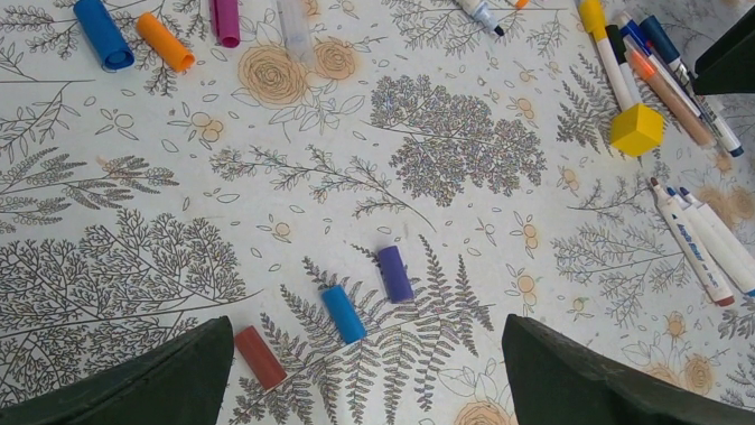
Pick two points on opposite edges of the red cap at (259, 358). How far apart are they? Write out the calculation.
True size ~ 3.0 cm
Edge pixels: (241, 332), (277, 384)
Size in the image = sqrt((277 - 241)**2 + (384 - 332)**2) = 63 px
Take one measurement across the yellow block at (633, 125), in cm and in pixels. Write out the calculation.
True size ~ 3.4 cm
Edge pixels: (626, 111), (647, 151)
Size in the image = sqrt((647 - 626)**2 + (151 - 111)**2) = 45 px
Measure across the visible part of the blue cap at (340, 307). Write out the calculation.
True size ~ 3.0 cm
Edge pixels: (330, 288), (357, 340)
Size in the image = sqrt((357 - 330)**2 + (340 - 288)**2) = 59 px
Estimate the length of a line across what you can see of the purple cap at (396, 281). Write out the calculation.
True size ~ 3.1 cm
Edge pixels: (385, 248), (403, 301)
Size in the image = sqrt((403 - 385)**2 + (301 - 248)**2) = 56 px
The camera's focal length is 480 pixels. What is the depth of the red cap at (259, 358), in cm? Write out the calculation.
Distance from the camera = focal length * true size / size in the image = 480 * 3.0 / 63 = 22.9 cm
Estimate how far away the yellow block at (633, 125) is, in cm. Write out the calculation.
Distance from the camera = focal length * true size / size in the image = 480 * 3.4 / 45 = 36.3 cm
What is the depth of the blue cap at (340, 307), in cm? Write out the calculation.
Distance from the camera = focal length * true size / size in the image = 480 * 3.0 / 59 = 24.4 cm
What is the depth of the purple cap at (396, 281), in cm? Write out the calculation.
Distance from the camera = focal length * true size / size in the image = 480 * 3.1 / 56 = 26.6 cm
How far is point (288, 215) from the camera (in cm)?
25.9
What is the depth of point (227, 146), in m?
0.256
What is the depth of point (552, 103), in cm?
35.5
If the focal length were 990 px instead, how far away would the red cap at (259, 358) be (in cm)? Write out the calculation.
Distance from the camera = focal length * true size / size in the image = 990 * 3.0 / 63 = 47.1 cm
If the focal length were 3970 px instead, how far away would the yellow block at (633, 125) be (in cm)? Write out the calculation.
Distance from the camera = focal length * true size / size in the image = 3970 * 3.4 / 45 = 300.0 cm
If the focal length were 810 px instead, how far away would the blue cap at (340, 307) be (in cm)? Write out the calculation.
Distance from the camera = focal length * true size / size in the image = 810 * 3.0 / 59 = 41.2 cm
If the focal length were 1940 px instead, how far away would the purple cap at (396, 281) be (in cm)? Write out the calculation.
Distance from the camera = focal length * true size / size in the image = 1940 * 3.1 / 56 = 107.4 cm
